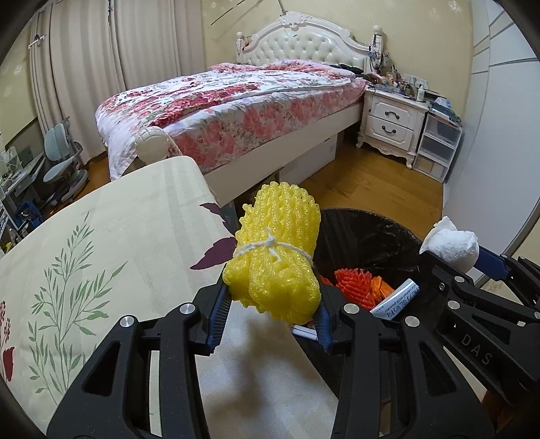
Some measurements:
[request] Out of the spot at pixel (425, 313) and the spot at pixel (156, 268), which is closer in? Return JSON.
[reply] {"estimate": "spot at pixel (156, 268)"}
[request] Out of the spot at pixel (270, 262) and the spot at pixel (412, 298), which is closer in? Return JSON.
[reply] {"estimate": "spot at pixel (270, 262)"}
[request] Out of the spot at pixel (235, 163) and the spot at pixel (370, 121), which is closer in? Return JSON.
[reply] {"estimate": "spot at pixel (235, 163)"}
